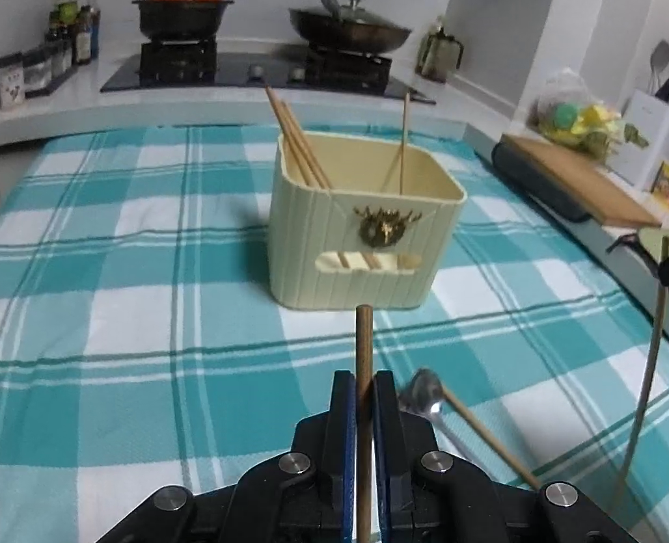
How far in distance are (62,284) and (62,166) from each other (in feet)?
0.963

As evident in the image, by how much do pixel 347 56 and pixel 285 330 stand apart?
817 millimetres

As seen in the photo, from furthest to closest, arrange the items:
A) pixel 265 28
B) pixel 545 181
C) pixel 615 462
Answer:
pixel 265 28 > pixel 545 181 > pixel 615 462

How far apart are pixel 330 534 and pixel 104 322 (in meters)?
0.320

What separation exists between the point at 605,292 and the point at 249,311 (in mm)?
488

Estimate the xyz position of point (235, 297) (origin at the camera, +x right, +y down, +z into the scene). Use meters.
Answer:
(-0.092, 0.024, 0.367)

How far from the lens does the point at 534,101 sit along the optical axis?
93.4 centimetres

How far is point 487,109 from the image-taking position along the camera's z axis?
101.3 cm

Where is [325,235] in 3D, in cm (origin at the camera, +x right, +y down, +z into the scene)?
(-0.7, -2.9, 32.2)

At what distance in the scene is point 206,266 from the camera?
1.292ft

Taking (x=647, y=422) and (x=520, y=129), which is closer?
(x=647, y=422)

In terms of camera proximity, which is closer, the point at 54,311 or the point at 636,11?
the point at 54,311

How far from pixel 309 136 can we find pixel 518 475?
363 mm

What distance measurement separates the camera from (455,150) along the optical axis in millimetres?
815

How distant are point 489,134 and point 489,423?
671 millimetres

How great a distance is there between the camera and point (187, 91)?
0.675 m

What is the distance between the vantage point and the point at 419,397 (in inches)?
11.46

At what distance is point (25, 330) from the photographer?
28.1 centimetres

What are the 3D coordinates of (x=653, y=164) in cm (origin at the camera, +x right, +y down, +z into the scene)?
(80.1, -27.9, 75.4)

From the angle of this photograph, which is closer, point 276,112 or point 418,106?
point 276,112

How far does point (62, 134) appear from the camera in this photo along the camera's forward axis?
0.576 m

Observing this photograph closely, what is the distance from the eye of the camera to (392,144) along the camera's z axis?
0.411 metres

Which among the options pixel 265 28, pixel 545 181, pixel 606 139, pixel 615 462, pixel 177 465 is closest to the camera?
pixel 177 465
